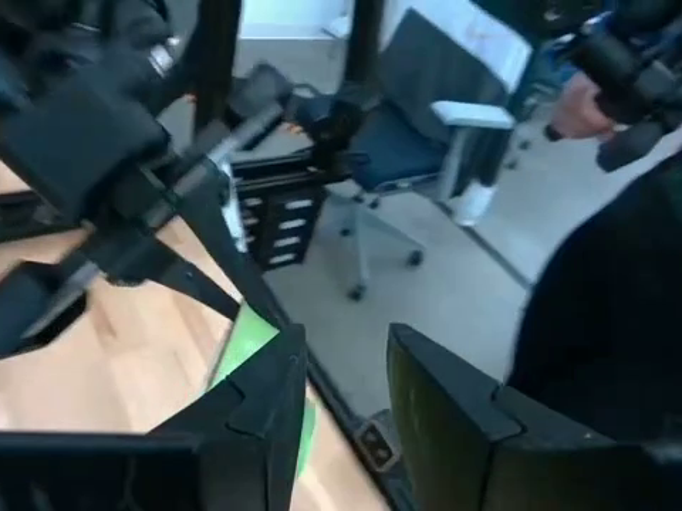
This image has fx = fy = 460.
the person seen at <640, 312> distance from lens:
0.7 meters
spatial distance point <419, 291> to the person seen at <640, 312>:
1.3 meters
range to point <192, 31>:
0.5 meters
est. distance point <321, 60> to point <24, 37>:
3.9 meters
measured depth of point <317, 78>:
3.4 meters
